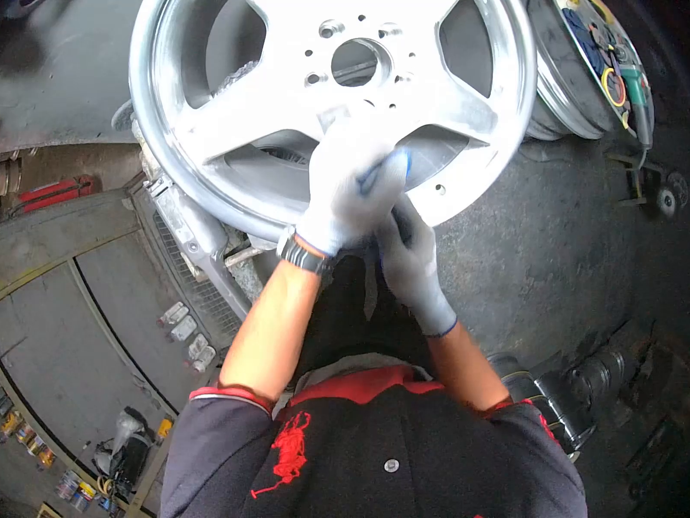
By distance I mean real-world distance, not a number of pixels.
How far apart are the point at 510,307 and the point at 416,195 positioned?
1.276 meters

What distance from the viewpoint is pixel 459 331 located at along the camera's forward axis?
308mm

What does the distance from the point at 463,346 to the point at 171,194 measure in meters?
0.525

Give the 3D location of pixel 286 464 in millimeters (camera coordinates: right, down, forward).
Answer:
(-46, 177, 173)

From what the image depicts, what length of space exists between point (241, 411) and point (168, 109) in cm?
35.2

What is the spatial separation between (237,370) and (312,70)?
1.253ft

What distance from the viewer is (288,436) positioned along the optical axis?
0.685 ft

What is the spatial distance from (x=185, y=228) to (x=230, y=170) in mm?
184

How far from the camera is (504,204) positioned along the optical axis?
112.6cm

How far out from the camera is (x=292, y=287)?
288mm

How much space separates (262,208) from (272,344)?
7.35 inches

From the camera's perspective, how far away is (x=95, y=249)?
0.833 metres

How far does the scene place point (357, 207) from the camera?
9.19 inches

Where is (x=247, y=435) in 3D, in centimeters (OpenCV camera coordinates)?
(-9.4, 17.6, 20.7)

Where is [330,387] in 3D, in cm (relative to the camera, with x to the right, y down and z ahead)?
(-1.6, 16.3, 30.9)

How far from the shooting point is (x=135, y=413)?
69.8 cm

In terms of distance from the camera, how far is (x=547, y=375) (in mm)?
1426

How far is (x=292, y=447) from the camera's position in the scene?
193 mm
